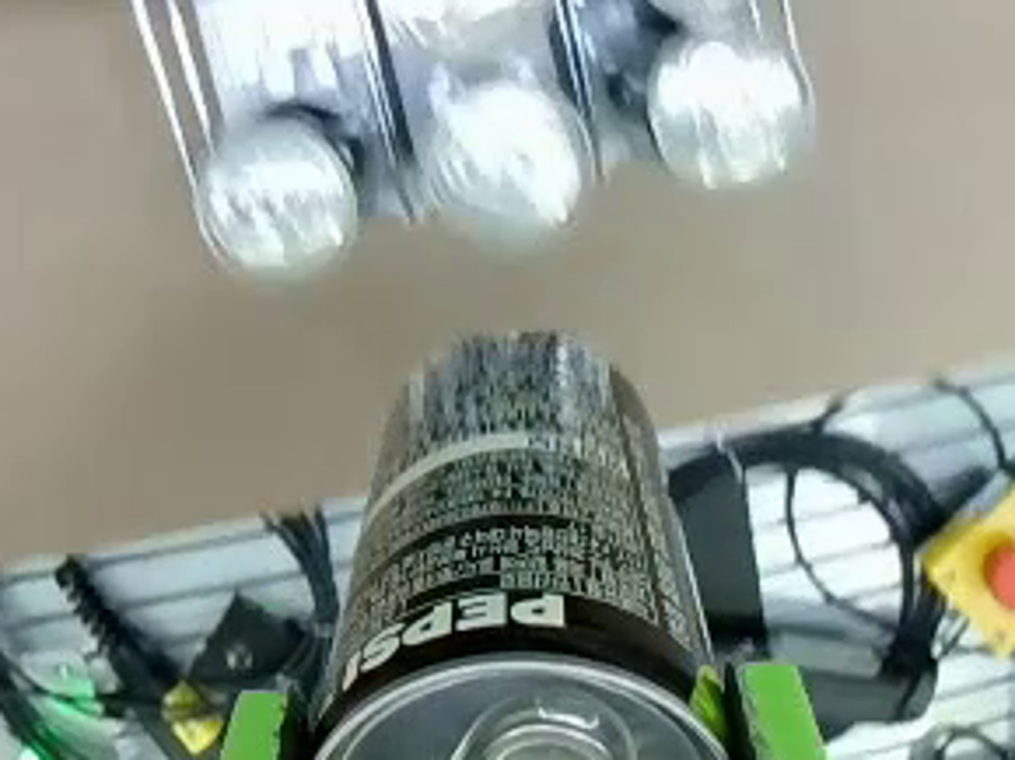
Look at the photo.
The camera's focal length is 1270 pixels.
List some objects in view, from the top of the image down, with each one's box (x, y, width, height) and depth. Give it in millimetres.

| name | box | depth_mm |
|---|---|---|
| silver can | [648, 35, 164, 154] | 373 |
| silver can | [416, 77, 179, 172] | 380 |
| silver can | [196, 109, 164, 171] | 401 |

